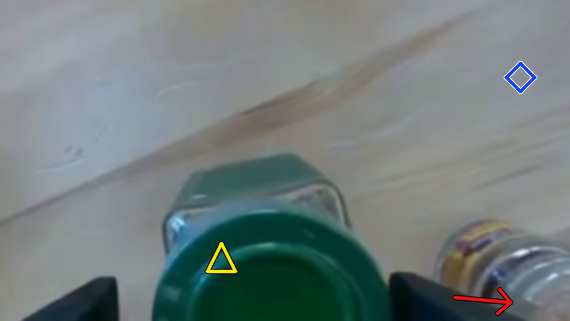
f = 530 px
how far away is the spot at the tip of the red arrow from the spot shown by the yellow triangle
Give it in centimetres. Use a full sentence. The real-world distance between the spot shown by the yellow triangle and the spot at the tip of the red arrow is approximately 10.9 cm.
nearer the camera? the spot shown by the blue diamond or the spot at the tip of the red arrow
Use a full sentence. Of the two, the spot shown by the blue diamond and the spot at the tip of the red arrow, the one nearest the camera is the spot at the tip of the red arrow.
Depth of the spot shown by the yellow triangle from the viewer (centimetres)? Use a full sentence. The range from the camera to the spot shown by the yellow triangle is 9.2 cm.
